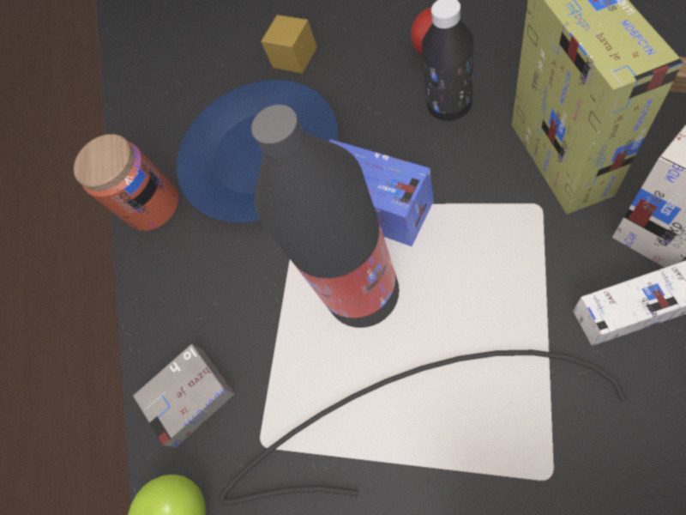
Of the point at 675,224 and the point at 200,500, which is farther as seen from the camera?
the point at 200,500

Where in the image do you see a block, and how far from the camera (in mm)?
[289,44], 718 mm

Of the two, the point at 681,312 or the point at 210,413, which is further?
the point at 210,413

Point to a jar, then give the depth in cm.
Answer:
(126, 182), 61.4 cm

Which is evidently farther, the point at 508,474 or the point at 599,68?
the point at 508,474

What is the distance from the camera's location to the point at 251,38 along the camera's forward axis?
81.6 centimetres

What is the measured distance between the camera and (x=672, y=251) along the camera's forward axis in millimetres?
508

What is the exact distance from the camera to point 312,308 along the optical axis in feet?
1.983

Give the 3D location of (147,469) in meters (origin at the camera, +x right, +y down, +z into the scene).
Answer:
(-0.218, 0.237, 0.569)

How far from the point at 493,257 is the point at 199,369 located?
35.6 centimetres

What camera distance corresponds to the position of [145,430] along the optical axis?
1.929 ft

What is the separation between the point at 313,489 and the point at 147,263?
36.5 centimetres

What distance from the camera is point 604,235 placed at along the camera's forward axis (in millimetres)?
565

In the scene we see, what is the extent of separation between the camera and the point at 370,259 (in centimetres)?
44.8

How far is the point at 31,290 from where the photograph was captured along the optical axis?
5.026ft

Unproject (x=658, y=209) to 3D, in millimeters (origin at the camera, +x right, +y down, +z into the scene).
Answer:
(293, -45, 475)

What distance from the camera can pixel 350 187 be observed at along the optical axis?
14.56 inches

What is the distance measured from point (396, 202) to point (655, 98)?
0.250 m

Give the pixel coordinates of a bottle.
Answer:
(448, 63)

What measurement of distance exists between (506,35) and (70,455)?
4.446 ft
